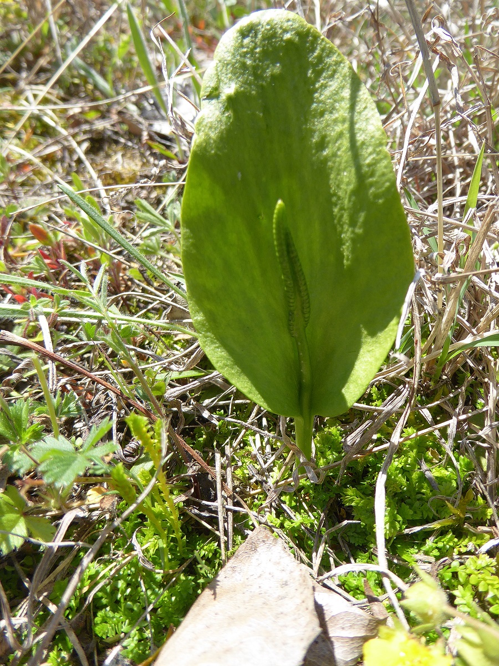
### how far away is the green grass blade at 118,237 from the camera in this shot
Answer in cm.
13.8 cm

